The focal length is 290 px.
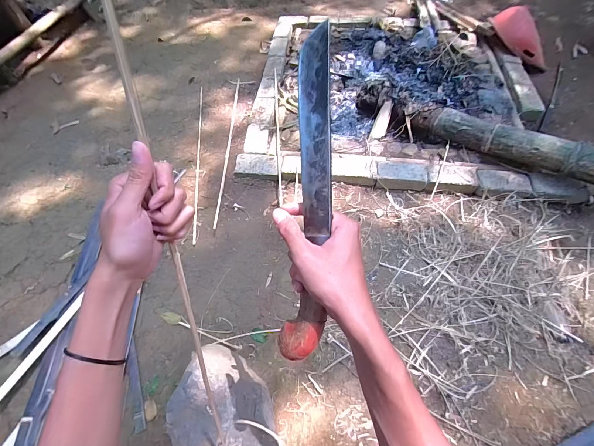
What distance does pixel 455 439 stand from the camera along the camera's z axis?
0.81m

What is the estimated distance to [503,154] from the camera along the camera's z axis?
122.7 cm

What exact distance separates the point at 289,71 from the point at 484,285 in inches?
58.50

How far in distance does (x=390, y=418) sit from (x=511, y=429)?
2.763 ft

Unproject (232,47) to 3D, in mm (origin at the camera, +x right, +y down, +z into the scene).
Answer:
(-440, -1200, 2014)

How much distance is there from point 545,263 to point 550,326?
0.24 meters

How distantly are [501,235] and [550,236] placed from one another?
196 millimetres

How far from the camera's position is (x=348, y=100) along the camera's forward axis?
164.7 cm

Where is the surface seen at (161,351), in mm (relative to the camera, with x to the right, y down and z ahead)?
(-442, 420, 958)

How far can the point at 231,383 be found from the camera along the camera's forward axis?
709 millimetres

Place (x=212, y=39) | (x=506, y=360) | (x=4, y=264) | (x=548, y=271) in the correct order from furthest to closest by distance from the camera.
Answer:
(x=212, y=39) → (x=4, y=264) → (x=548, y=271) → (x=506, y=360)

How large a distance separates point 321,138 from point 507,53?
201.2 centimetres

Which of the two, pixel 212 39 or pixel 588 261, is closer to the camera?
pixel 588 261

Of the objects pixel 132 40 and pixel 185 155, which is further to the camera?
pixel 132 40

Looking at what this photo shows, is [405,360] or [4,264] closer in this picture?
[405,360]

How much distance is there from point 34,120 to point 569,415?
2723 mm

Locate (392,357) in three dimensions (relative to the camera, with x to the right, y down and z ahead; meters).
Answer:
(0.083, 0.118, 0.257)

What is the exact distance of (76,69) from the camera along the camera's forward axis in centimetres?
203.3

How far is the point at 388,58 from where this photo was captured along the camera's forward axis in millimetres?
1730

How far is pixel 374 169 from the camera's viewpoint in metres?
1.28

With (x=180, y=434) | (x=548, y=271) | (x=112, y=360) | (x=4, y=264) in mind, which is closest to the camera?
(x=112, y=360)

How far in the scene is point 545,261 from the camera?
3.475 ft

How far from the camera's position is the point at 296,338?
11.96 inches
